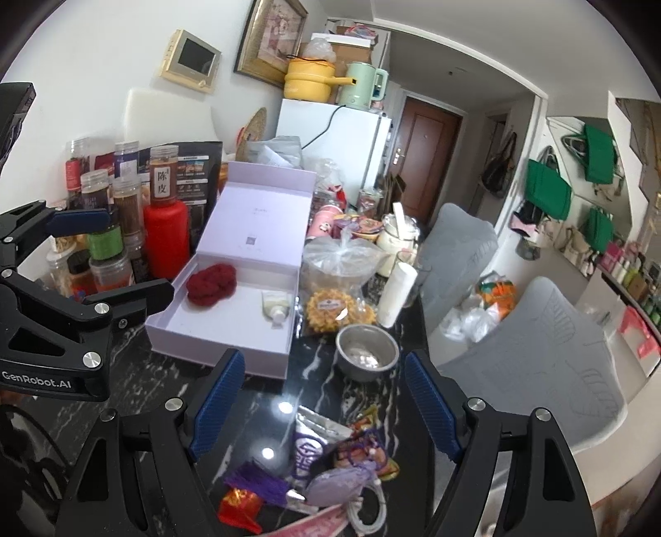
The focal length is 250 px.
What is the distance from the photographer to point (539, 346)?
0.400m

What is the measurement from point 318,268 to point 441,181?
380.6cm

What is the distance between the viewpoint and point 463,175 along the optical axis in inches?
110.43

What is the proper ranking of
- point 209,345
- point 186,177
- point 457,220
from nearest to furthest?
point 209,345 < point 186,177 < point 457,220

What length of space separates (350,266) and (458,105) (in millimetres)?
3676

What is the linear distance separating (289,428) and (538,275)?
7.592 ft

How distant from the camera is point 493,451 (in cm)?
4.8

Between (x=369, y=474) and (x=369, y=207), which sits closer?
(x=369, y=474)

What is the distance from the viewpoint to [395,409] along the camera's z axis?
343mm

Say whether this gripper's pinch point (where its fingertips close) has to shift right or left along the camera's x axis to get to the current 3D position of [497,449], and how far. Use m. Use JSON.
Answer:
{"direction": "right", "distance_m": 0.048}

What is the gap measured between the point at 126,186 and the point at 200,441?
440 mm

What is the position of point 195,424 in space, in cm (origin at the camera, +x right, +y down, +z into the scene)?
(-4.1, 4.5, 6.4)

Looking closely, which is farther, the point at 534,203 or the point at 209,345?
the point at 534,203

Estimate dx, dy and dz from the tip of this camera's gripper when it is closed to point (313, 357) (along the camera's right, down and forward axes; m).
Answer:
(-0.020, 0.086, 0.272)

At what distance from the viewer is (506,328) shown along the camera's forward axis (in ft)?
1.695

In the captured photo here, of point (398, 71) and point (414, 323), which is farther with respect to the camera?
point (398, 71)

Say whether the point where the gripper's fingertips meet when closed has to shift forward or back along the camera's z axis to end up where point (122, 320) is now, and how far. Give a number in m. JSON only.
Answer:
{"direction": "back", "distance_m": 0.047}

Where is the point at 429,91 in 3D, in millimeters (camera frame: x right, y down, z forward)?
(1409, -2567, 2511)

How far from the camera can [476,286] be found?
182.8 cm

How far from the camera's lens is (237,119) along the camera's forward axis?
31.99 inches

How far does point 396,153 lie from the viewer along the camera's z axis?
3.425 meters

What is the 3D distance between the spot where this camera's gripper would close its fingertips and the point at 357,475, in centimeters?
16.7

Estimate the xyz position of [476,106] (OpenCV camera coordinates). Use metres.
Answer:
(1.932, -2.248, 2.244)

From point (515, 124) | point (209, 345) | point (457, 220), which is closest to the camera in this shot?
point (209, 345)

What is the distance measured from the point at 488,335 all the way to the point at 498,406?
0.211 meters

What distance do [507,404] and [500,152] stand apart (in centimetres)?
222.4

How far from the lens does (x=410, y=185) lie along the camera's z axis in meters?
3.620
